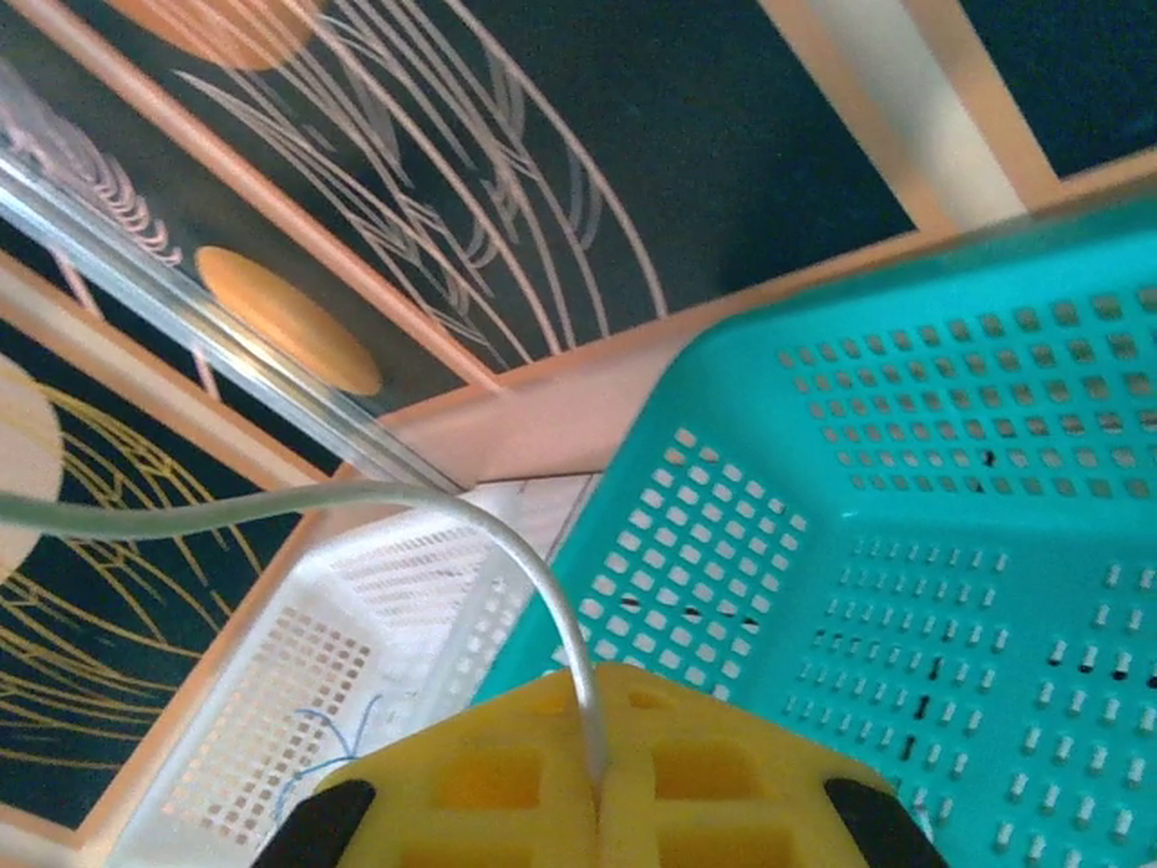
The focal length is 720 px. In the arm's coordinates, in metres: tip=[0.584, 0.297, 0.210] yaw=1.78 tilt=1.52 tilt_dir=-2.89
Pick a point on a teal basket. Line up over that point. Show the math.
Teal basket: pixel (870, 523)
Going straight down, the gripper lands: below the image
Gap right in the image ≈ 0.017 m
Gap up in the image ≈ 0.191 m
Image right, in the arm's axes = (cos(yaw), sin(yaw)) = (cos(1.78), sin(1.78)) = (-0.208, 0.978)
Image up, in the arm's axes = (-sin(yaw), cos(yaw)) = (-0.978, -0.208)
Move = gap right × image right + gap up × image up = 0.017 × (-0.208, 0.978) + 0.191 × (-0.978, -0.208) = (-0.190, -0.023) m
Goal = tip + move = (0.584, 0.297) + (-0.190, -0.023) = (0.394, 0.274) m
Length of the move = √((-0.190)² + (-0.023)²) = 0.191 m
Already lined up (within 0.02 m)? 0.191 ≥ 0.02, so no
